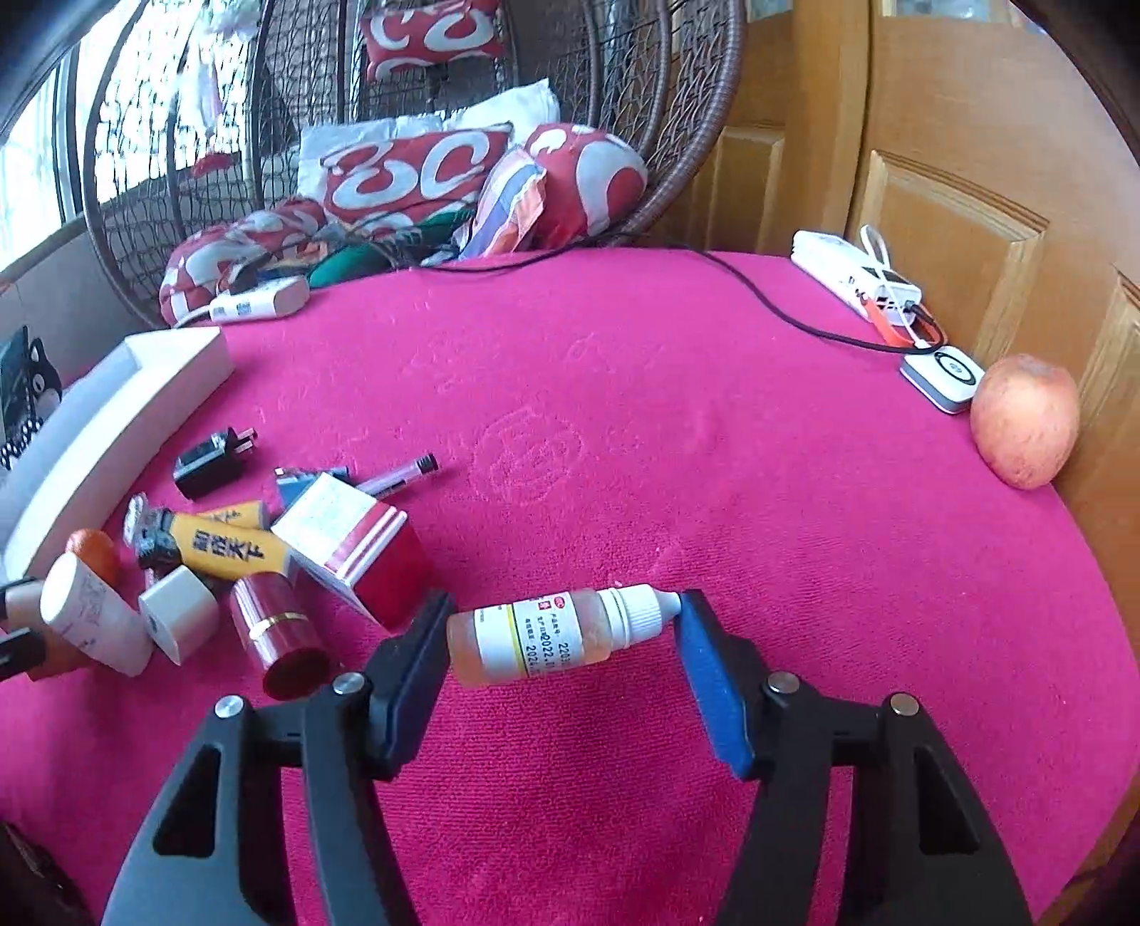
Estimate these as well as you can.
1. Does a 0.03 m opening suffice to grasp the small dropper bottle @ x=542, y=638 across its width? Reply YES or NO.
YES
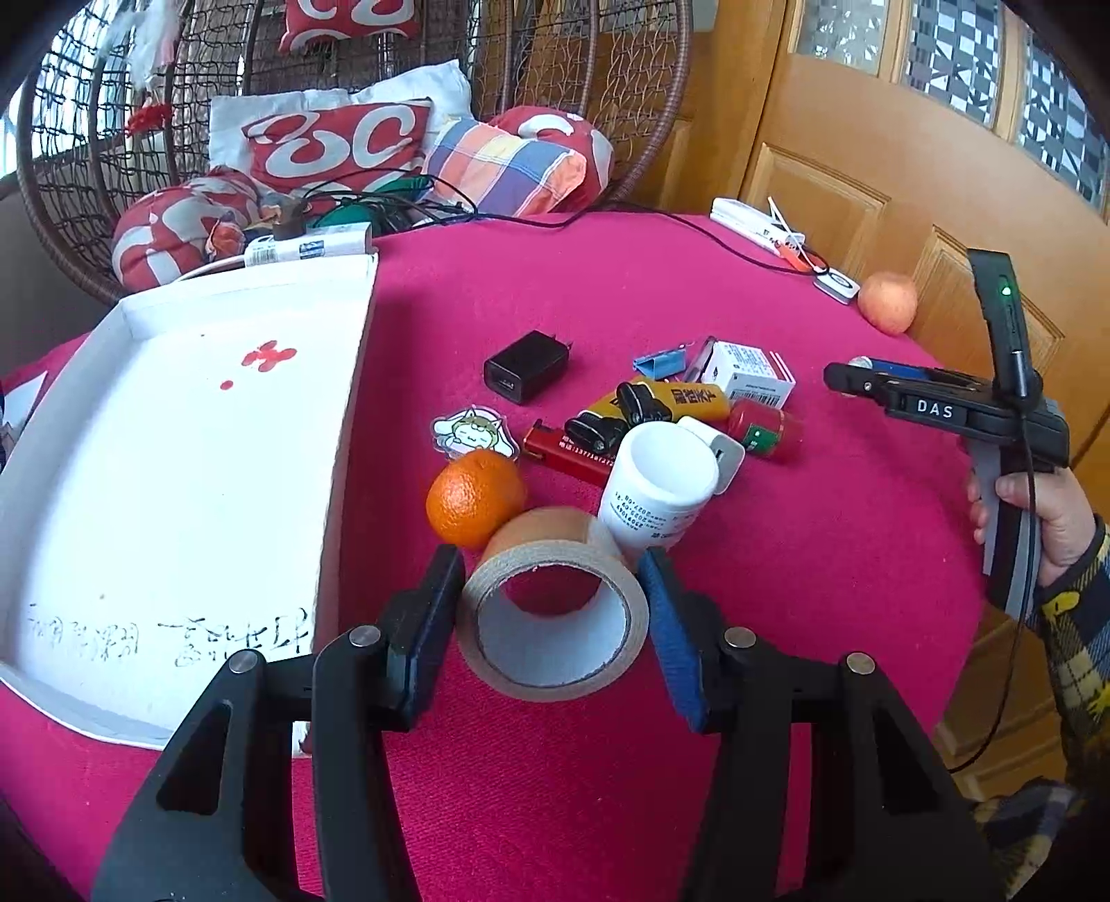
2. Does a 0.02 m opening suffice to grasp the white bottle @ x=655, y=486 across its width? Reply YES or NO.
NO
